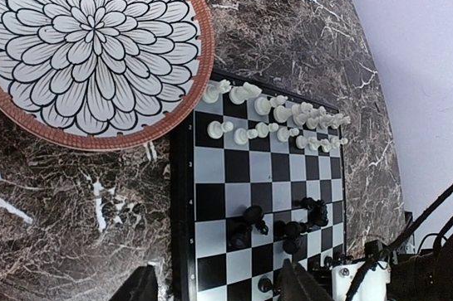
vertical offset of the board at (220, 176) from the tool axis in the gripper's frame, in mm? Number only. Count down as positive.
+57
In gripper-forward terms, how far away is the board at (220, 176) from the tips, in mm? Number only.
152
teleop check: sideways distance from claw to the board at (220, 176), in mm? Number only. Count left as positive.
-4
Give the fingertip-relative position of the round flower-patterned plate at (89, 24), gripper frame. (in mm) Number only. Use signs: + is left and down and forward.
+105, -79, +163
